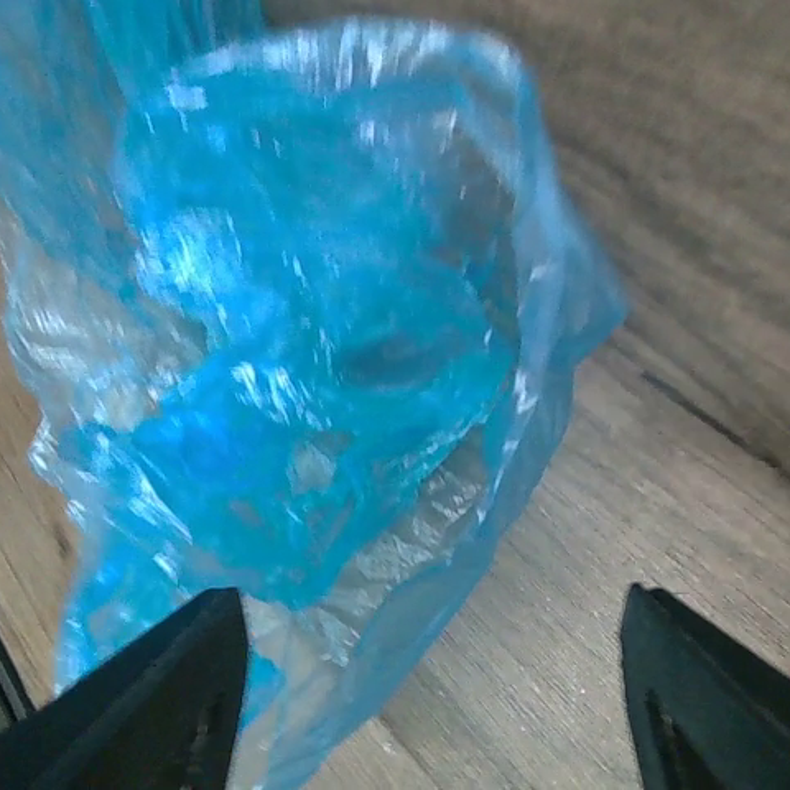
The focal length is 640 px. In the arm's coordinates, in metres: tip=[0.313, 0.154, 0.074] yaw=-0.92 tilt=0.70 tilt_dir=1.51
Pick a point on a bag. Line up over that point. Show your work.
Bag: at (311, 287)
Going straight down, the gripper lands at: (582, 542)
Gap right in the image ≈ -0.023 m
Gap up in the image ≈ 0.053 m
Image right, in the arm's axes = (cos(yaw), sin(yaw)) = (cos(-0.92), sin(-0.92)) = (0.606, -0.796)
Image up, in the arm's axes = (-sin(yaw), cos(yaw)) = (0.796, 0.606)
Move = gap right · image right + gap up · image up = -0.023 · (0.606, -0.796) + 0.053 · (0.796, 0.606) = (0.028, 0.050) m
Target = tip + move = (0.313, 0.154) + (0.028, 0.050) = (0.341, 0.204) m
Length of the move = √(0.028² + 0.050²) = 0.057 m
Already lined up (within 0.02 m)? 0.057 ≥ 0.02, so no
